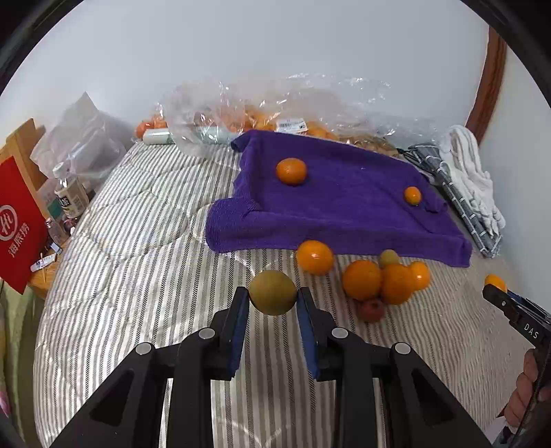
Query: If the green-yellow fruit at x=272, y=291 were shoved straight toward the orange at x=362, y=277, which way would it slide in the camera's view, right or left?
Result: right
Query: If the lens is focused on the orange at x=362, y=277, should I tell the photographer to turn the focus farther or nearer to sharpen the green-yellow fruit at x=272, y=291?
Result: nearer
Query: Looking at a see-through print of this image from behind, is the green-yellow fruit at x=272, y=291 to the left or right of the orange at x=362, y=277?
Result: right
